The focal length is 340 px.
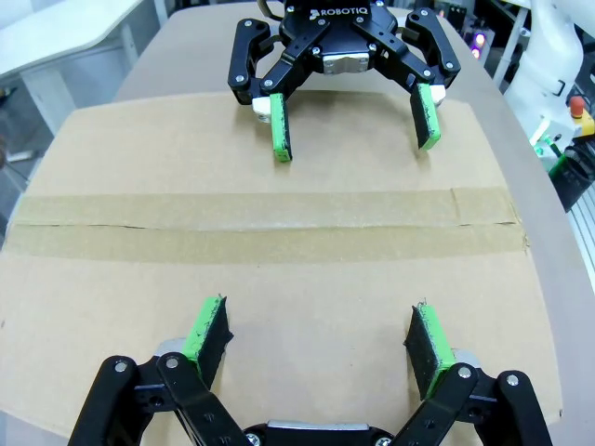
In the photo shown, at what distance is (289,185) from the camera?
7.77 inches

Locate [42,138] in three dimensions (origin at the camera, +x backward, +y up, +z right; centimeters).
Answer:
(-158.4, 54.4, -155.7)

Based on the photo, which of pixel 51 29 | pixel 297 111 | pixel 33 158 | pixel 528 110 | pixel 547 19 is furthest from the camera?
pixel 33 158

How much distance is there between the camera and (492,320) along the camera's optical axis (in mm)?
149

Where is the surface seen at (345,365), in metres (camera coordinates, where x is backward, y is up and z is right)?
(-0.141, -0.061, 0.021)

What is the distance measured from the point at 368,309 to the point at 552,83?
541mm

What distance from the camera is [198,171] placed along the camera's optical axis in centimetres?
20.4

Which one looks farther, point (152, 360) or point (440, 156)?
point (440, 156)

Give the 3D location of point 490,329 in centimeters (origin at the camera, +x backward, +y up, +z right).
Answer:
(-14.6, -5.1, 9.8)

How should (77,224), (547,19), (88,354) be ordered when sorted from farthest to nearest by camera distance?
(547,19) → (77,224) → (88,354)

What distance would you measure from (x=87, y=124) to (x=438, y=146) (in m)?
0.274

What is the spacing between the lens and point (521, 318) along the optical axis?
0.148 metres

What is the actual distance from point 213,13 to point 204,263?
627mm

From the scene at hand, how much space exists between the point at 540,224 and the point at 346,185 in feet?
0.855

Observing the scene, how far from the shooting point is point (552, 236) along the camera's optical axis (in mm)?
293

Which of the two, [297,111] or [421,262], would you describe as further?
[297,111]

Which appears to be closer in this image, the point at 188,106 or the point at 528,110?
the point at 188,106

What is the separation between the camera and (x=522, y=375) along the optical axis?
81 millimetres

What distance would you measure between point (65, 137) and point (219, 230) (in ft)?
0.567

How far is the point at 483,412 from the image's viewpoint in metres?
0.081

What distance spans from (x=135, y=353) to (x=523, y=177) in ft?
1.373

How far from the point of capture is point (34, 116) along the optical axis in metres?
1.476

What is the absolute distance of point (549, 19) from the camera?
1.116 feet
